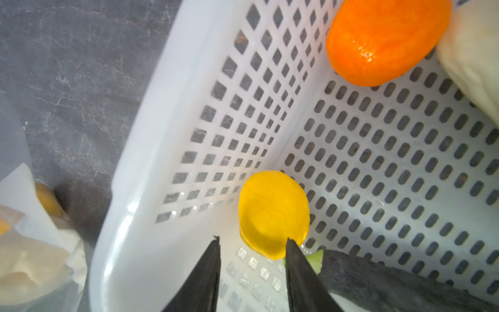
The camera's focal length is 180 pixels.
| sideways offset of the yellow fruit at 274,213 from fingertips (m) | 0.015 to the right |
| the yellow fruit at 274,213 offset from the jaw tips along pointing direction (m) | 0.017 |
